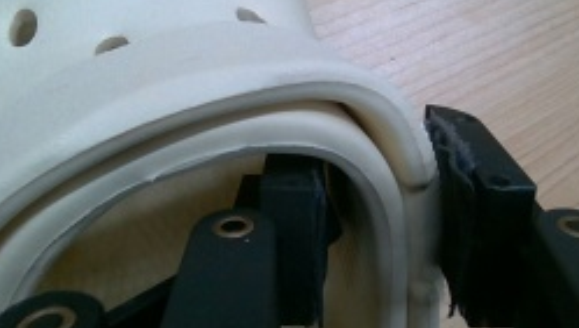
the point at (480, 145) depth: 8.6 centimetres
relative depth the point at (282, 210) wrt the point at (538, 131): -10.9 centimetres
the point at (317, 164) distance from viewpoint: 8.2 centimetres
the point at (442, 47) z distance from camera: 18.5 centimetres
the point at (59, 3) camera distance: 8.9 centimetres
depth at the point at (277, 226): 7.7 centimetres
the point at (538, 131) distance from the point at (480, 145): 11.7 centimetres
